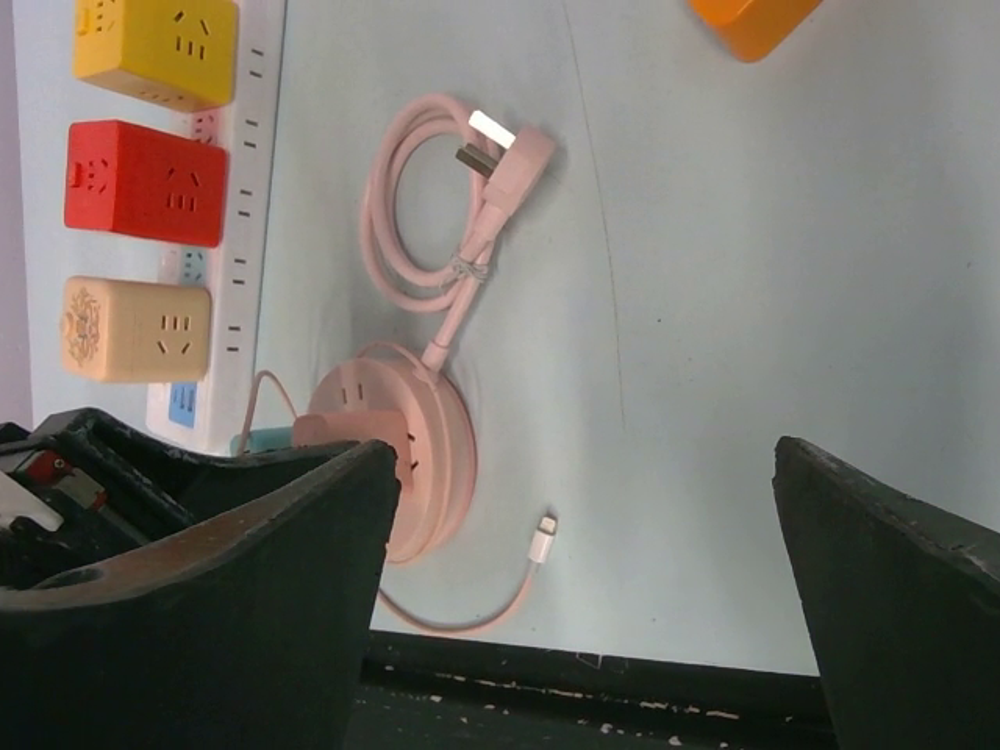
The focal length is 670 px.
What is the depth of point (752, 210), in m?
0.249
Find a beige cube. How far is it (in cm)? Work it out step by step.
Position in the image: (132, 321)
Edges: (133, 381), (137, 281)
Size in pixels = sqrt((137 - 133)^2 + (381 - 281)^2) = 100 px
True size ≈ 5.5 cm
Distance from the camera = focal length * true size / size in pixels = 670 * 5.5 / 100 = 36.9 cm
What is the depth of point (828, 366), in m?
0.234
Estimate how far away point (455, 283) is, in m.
0.318
